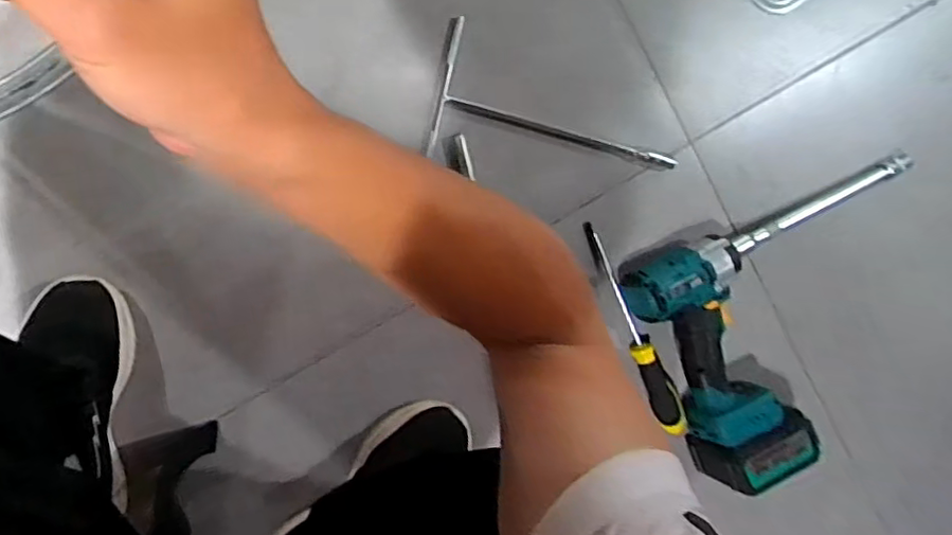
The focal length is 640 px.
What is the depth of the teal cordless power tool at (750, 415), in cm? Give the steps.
Edge pixels: (617, 279), (911, 165)
True size parallel to the image plane ≈ 34.7 cm
Apparent size = sqrt((911 - 617)^2 + (279 - 165)^2) = 315 px
Depth = focal length * true size / apparent size = 640 * 34.7 / 315 = 70.5 cm
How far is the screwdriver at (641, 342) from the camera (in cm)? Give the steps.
Edge pixels: (583, 228), (686, 434)
True size parallel to the image plane ≈ 25.4 cm
Apparent size = sqrt((686 - 583)^2 + (434 - 228)^2) = 230 px
Depth = focal length * true size / apparent size = 640 * 25.4 / 230 = 70.7 cm
